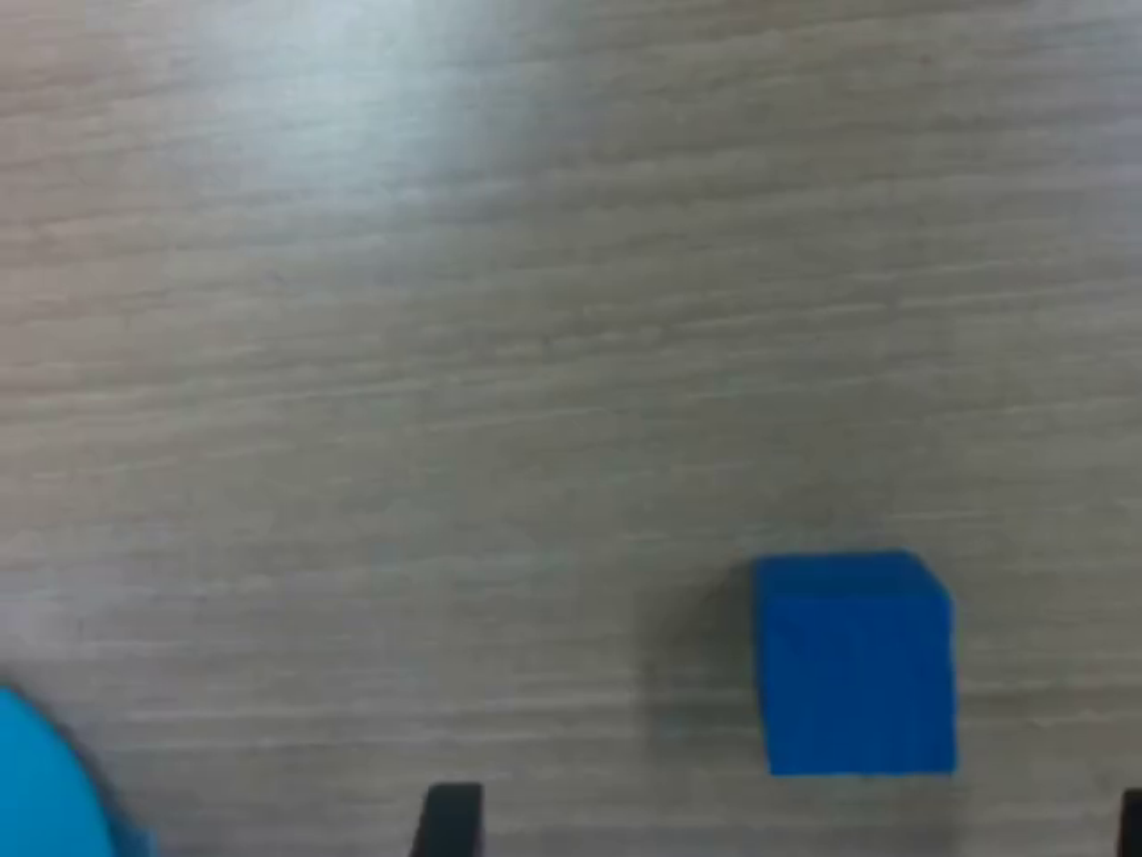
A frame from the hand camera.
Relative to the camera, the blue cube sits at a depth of 15 cm.
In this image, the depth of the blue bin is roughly 18 cm.
